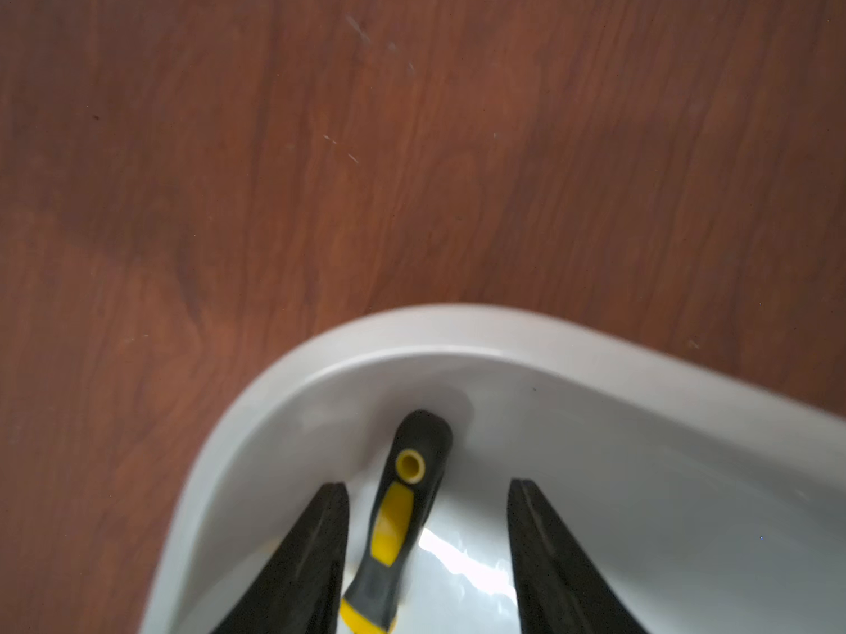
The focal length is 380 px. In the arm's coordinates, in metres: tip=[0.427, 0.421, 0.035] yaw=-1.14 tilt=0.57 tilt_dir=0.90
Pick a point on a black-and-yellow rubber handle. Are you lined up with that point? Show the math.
Black-and-yellow rubber handle: pixel (416, 459)
Spot straight below the gripper: (453, 480)
Gap right in the image ≈ -0.007 m
Gap up in the image ≈ 0.009 m
Image right, in the arm's axes = (cos(yaw), sin(yaw)) = (cos(-1.14), sin(-1.14)) = (0.418, -0.909)
Image up, in the arm's axes = (-sin(yaw), cos(yaw)) = (0.909, 0.418)
Move = gap right × image right + gap up × image up = -0.007 × (0.418, -0.909) + 0.009 × (0.909, 0.418) = (0.005, 0.010) m
New position = tip + move = (0.427, 0.421) + (0.005, 0.010) = (0.432, 0.431) m
Distance to move = √(0.005² + 0.010²) = 0.011 m
Lined up (within 0.02 m)? 0.011 < 0.02, so yes
